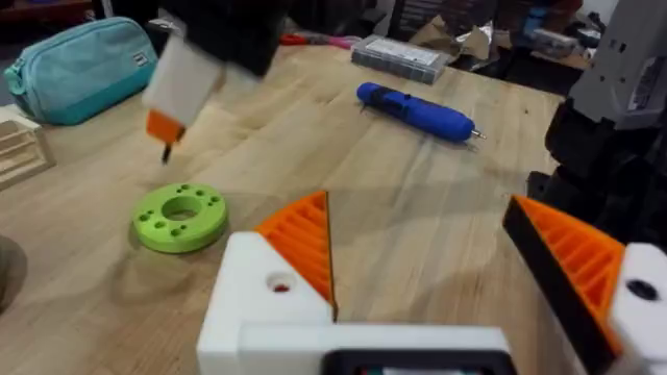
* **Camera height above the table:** 28.5 cm.
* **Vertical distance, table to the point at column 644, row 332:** 21.4 cm.
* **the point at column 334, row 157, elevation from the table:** 0.0 cm.
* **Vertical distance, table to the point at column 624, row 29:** 22.6 cm.
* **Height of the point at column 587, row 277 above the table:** 20.7 cm.
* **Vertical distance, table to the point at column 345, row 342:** 20.4 cm.
